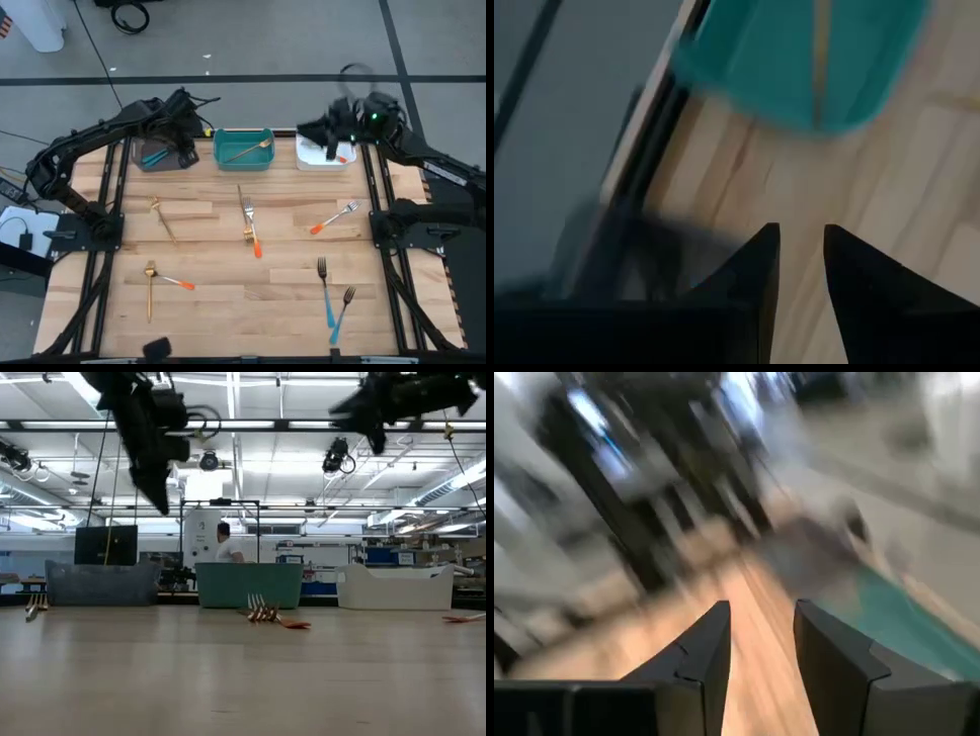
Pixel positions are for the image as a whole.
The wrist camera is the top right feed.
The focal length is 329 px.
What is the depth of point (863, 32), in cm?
27.7
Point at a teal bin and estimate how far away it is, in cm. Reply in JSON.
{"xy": [755, 70], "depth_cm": 28.3}
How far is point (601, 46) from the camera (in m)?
1.202
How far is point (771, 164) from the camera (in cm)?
28.2
